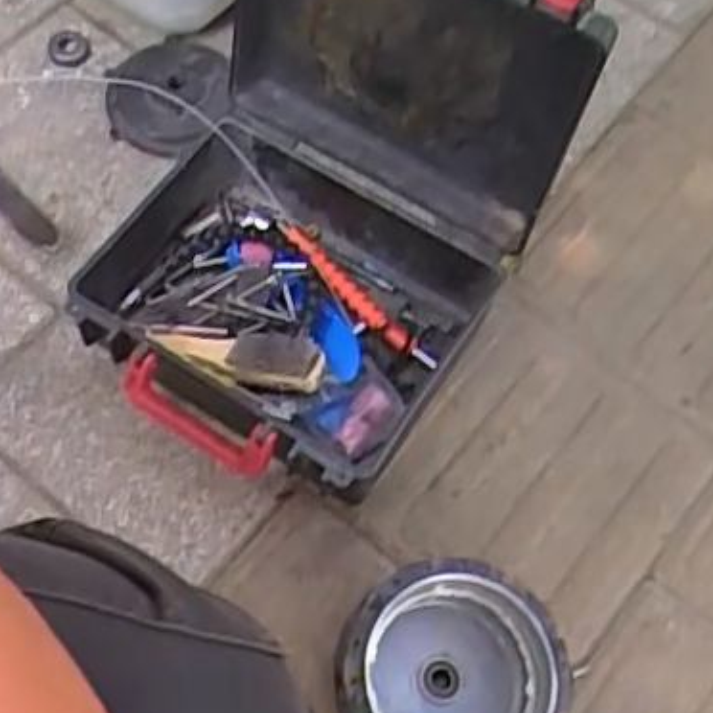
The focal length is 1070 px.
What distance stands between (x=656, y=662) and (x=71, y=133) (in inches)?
26.69

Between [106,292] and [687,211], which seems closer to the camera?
[106,292]

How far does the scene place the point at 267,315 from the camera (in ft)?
2.801

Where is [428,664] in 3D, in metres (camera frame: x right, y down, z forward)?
(0.051, 0.218, 0.766)

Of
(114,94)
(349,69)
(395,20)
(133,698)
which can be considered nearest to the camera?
(133,698)

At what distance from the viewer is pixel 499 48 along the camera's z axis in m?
0.719

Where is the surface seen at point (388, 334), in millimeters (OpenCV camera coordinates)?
(26, -18, 873)

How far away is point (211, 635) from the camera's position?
0.325 m

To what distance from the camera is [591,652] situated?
0.807 meters

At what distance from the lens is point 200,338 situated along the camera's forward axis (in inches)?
33.28

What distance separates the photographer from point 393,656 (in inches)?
29.85

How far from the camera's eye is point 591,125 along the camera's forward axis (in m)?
0.984

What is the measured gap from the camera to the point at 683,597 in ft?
2.700

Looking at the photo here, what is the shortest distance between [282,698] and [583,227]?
68.0 centimetres

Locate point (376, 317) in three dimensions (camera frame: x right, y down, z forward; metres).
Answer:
(0.016, -0.033, 0.884)

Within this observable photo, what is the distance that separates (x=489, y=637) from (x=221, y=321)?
317mm

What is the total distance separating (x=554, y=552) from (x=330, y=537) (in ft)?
0.566

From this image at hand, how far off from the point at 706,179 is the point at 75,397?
1.942 feet

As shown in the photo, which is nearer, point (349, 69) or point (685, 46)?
point (349, 69)

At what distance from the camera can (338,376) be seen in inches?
33.19

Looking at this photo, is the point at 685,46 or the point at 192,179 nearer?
the point at 192,179

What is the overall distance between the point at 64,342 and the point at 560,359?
1.362 ft

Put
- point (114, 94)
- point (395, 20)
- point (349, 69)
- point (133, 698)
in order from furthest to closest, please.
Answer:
point (114, 94) > point (349, 69) > point (395, 20) > point (133, 698)
